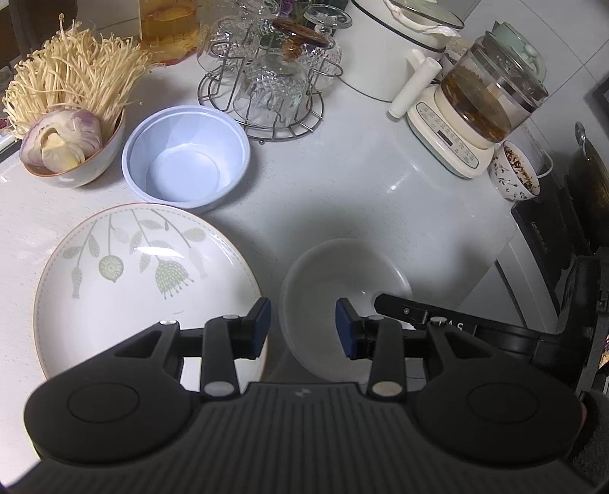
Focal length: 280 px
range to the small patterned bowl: 38.1cm.
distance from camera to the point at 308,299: 24.0cm.
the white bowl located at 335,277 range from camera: 25.4cm.
